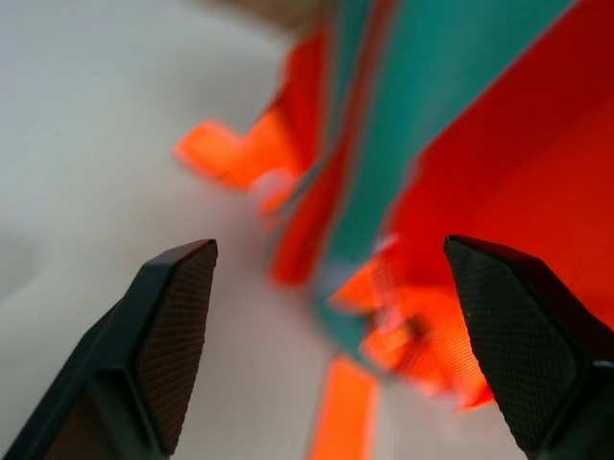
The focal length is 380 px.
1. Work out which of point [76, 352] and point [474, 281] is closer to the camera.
point [76, 352]
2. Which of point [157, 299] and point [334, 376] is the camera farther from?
point [334, 376]
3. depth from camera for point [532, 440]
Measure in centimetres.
around 6.7 centimetres
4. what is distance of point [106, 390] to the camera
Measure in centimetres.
around 5.7 centimetres
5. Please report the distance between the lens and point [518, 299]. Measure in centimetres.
around 7.1 centimetres
